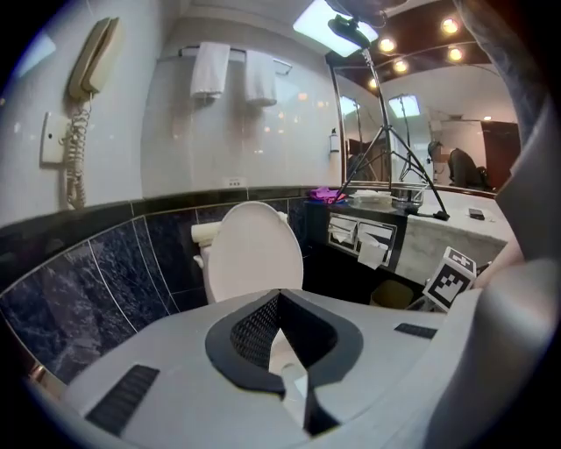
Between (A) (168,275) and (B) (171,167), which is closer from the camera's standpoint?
(B) (171,167)

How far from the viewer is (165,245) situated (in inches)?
18.73

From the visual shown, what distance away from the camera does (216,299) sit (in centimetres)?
36.9

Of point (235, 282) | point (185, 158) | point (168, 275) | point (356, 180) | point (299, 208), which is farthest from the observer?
point (356, 180)

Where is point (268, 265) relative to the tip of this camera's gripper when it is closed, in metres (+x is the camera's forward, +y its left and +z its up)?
(0.362, 0.043, -0.104)

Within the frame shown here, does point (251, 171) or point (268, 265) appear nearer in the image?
point (268, 265)

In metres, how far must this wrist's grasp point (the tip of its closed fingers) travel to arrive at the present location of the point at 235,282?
0.369

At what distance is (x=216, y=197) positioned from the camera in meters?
0.548

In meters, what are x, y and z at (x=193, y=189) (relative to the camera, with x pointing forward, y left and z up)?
(0.496, 0.358, 0.138)

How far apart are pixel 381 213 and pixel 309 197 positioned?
1.432 ft

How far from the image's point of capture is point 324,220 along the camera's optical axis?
67.9 centimetres

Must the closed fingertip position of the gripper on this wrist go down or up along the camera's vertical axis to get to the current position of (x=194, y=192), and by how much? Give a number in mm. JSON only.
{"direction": "up", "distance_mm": 180}

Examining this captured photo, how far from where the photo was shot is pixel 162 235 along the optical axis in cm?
46.4

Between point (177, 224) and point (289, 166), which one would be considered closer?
point (177, 224)

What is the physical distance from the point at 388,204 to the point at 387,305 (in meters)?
0.663

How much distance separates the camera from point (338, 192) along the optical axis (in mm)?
669

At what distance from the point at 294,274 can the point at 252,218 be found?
0.285 meters

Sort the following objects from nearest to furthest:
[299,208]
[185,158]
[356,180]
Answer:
[185,158] → [299,208] → [356,180]

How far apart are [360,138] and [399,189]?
0.532m

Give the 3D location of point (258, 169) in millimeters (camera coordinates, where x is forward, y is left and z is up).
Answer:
(611, 97, 256)

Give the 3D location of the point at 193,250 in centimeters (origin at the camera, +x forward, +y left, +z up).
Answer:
(54.0, 38.8, -12.7)

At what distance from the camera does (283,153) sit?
0.656m

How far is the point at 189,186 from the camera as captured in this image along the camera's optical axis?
48.6 centimetres

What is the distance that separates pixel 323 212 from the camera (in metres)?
0.676

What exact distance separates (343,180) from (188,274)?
113.9 centimetres

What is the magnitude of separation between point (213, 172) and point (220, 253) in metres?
0.352

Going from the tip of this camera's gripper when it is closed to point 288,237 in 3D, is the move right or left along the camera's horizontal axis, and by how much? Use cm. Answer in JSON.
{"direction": "right", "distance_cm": 3.3}
